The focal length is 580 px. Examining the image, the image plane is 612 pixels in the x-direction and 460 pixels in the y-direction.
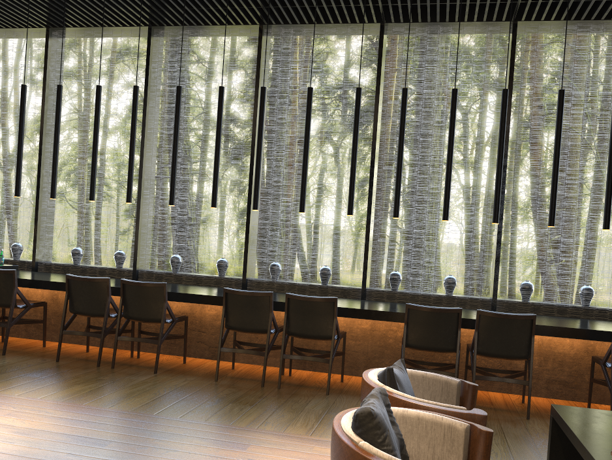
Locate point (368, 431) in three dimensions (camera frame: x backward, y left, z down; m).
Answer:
(-1.91, -0.21, 0.68)

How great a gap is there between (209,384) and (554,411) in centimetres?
300

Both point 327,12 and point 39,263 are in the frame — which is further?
point 39,263

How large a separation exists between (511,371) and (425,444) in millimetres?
2956

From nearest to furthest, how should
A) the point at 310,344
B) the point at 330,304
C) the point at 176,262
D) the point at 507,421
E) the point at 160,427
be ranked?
1. the point at 160,427
2. the point at 507,421
3. the point at 330,304
4. the point at 310,344
5. the point at 176,262

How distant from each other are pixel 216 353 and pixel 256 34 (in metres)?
3.98

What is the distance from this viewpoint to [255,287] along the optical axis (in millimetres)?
7206

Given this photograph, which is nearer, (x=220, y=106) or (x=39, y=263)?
(x=220, y=106)

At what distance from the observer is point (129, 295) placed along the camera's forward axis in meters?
5.37

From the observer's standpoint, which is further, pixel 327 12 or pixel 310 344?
pixel 327 12

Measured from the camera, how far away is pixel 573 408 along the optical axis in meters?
2.82

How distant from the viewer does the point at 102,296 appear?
5439 millimetres

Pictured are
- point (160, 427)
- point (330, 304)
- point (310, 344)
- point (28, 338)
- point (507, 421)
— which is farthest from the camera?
point (28, 338)

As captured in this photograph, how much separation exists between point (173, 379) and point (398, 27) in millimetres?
4784

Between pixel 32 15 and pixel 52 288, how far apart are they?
12.3 ft

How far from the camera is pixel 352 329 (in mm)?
5651

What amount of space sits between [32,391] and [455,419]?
133 inches

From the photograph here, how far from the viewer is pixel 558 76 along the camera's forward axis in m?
6.54

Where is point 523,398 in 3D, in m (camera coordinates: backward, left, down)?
(-4.97, -1.91, 1.48)

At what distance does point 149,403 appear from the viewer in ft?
13.9

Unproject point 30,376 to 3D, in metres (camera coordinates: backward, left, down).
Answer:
(-4.81, 2.30, 1.22)

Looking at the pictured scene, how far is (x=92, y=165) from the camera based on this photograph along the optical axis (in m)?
6.38

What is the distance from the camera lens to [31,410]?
3.88 metres
